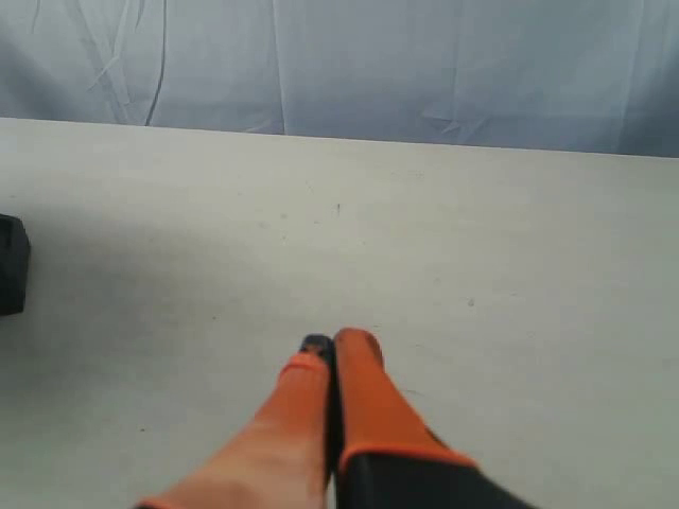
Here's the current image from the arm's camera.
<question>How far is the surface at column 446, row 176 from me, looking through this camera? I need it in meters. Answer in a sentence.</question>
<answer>Measured from the camera, the surface at column 446, row 176 is 0.595 meters away.</answer>
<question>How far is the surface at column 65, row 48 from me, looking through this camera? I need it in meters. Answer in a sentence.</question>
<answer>Measured from the camera, the surface at column 65, row 48 is 0.776 meters away.</answer>
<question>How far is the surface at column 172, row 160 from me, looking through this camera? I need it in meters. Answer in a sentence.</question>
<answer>Measured from the camera, the surface at column 172, row 160 is 0.634 meters away.</answer>
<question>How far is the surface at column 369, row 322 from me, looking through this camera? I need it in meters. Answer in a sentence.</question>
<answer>Measured from the camera, the surface at column 369, row 322 is 0.392 meters away.</answer>
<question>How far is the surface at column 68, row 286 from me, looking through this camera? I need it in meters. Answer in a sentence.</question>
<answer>Measured from the camera, the surface at column 68, row 286 is 0.431 meters away.</answer>
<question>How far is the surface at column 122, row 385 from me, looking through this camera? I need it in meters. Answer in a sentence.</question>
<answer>Measured from the camera, the surface at column 122, row 385 is 0.345 meters away.</answer>
